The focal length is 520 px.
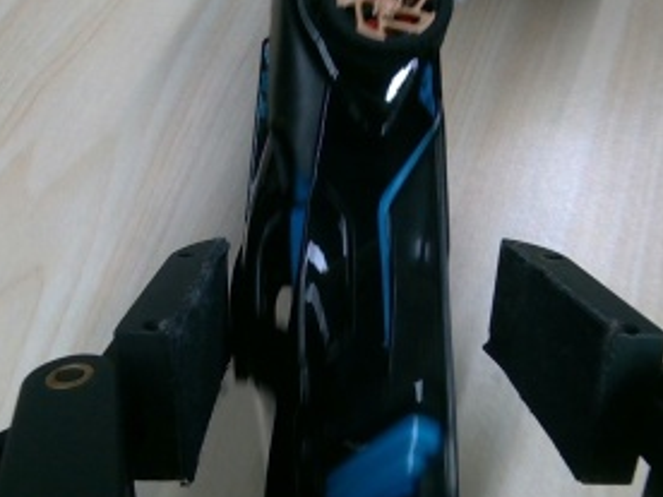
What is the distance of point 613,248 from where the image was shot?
140 millimetres

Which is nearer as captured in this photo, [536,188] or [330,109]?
[330,109]

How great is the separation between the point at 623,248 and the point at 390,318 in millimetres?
93

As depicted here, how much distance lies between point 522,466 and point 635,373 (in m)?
0.066

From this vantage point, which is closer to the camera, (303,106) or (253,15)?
(303,106)

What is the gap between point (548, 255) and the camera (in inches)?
3.64

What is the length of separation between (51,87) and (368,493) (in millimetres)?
149

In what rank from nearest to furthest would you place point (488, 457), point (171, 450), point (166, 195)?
point (171, 450), point (488, 457), point (166, 195)

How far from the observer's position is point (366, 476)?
74mm

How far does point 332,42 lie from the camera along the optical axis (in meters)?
0.080

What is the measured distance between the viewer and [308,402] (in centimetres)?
7.8

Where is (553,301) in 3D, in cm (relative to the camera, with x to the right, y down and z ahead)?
(3.5, 0.8, 8.2)

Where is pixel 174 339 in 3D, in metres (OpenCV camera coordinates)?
(-0.021, 0.012, 0.068)

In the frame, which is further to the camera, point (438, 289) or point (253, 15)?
point (253, 15)

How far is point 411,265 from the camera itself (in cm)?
7.9

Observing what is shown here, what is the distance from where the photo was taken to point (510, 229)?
0.465 feet

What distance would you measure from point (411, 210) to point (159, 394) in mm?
45

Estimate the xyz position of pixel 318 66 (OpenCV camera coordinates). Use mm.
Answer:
(-2, -29, 82)

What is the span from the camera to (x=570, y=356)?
0.077m

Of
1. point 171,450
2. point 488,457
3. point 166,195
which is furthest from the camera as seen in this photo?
point 166,195

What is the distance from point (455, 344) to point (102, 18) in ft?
0.480

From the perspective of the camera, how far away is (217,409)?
0.407 feet

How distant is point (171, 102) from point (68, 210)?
0.142 feet
